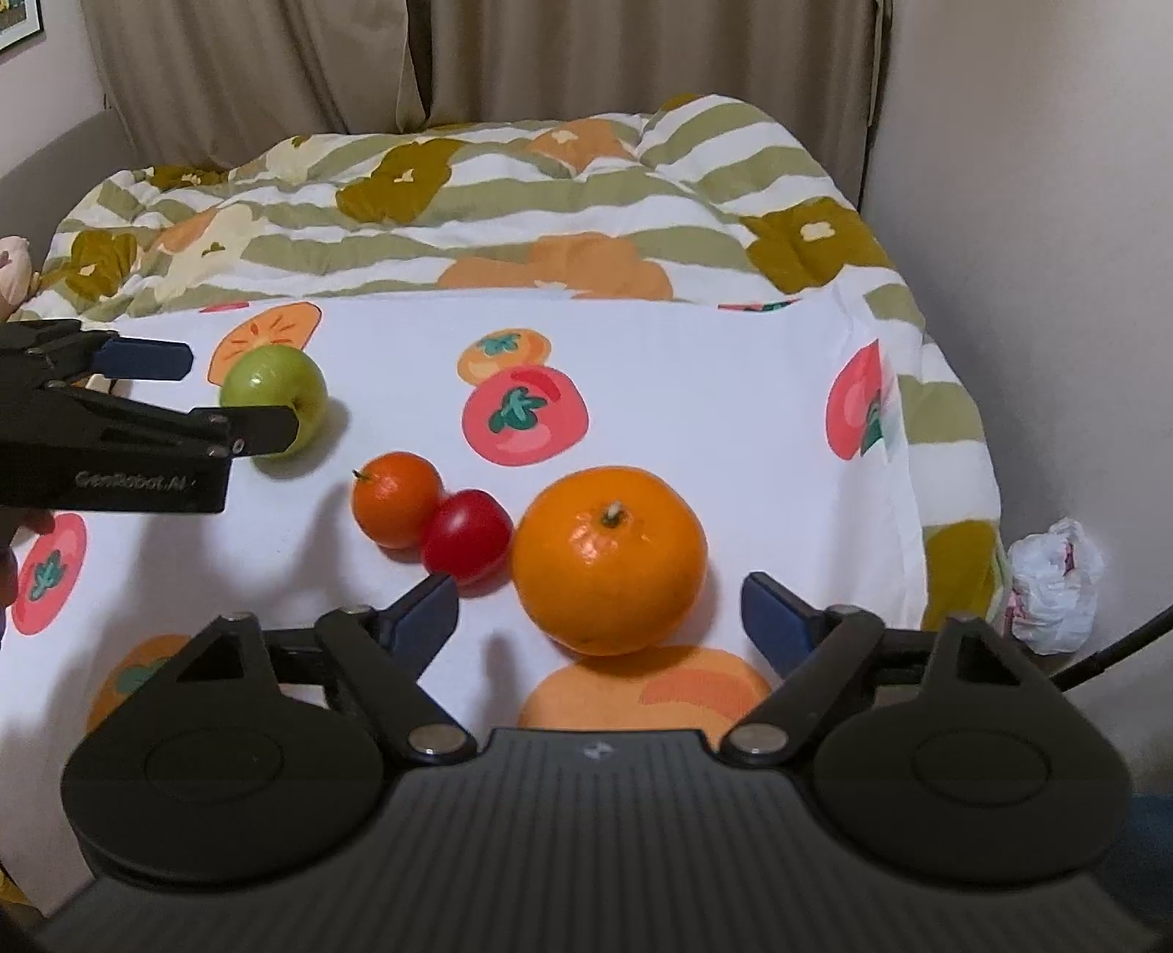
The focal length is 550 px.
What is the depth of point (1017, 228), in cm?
56.1
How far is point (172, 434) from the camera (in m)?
0.127
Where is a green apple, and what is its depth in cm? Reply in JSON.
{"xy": [275, 375], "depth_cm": 21.1}
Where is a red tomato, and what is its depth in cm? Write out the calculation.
Pixel: (527, 415)
Opposite edges: (468, 442), (576, 389)
Apparent size = sqrt((576 - 468)^2 + (442 - 389)^2) = 120 px
Physical size: about 5.6 cm
Depth = focal length * physical size / apparent size = 550 * 5.6 / 120 = 25.7 cm
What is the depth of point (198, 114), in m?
1.038
